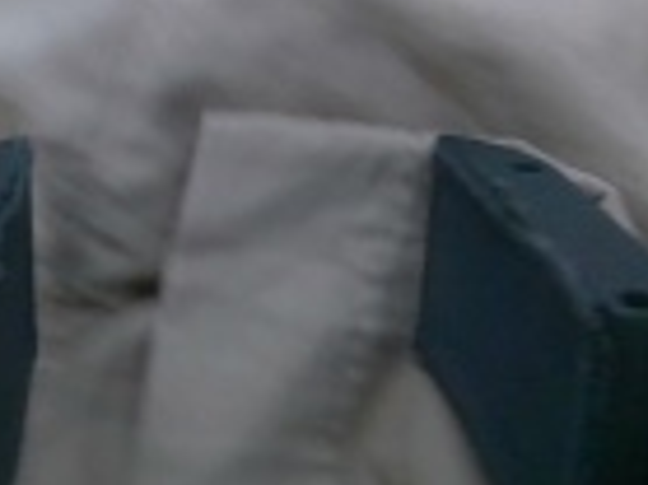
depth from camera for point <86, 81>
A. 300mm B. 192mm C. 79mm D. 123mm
D

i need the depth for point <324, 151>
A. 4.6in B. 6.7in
A

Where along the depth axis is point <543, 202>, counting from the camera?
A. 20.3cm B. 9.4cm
B

